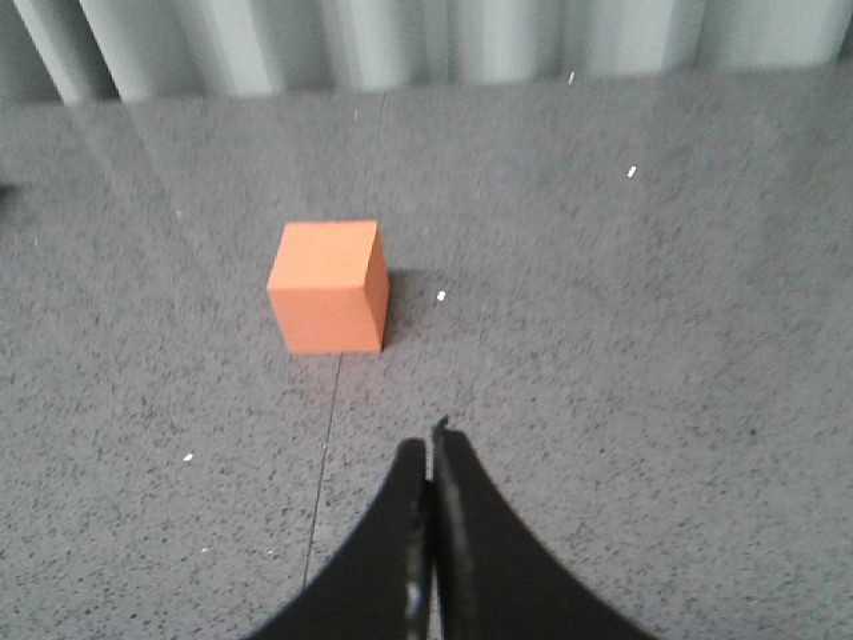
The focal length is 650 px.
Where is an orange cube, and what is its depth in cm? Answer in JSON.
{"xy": [327, 287], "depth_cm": 38.1}
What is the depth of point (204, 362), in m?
0.428
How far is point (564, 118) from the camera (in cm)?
59.6
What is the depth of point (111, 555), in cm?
34.2
